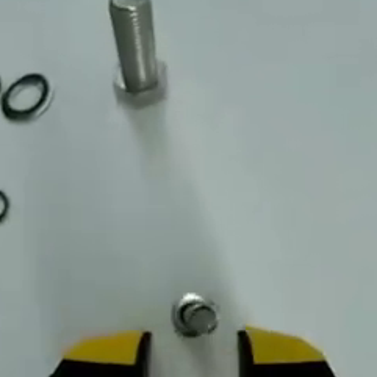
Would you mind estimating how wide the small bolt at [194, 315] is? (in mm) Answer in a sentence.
Width-wise, the small bolt at [194, 315] comes in at 20 millimetres.
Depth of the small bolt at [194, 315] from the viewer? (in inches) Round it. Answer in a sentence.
The small bolt at [194, 315] has a depth from the camera of 6 inches.
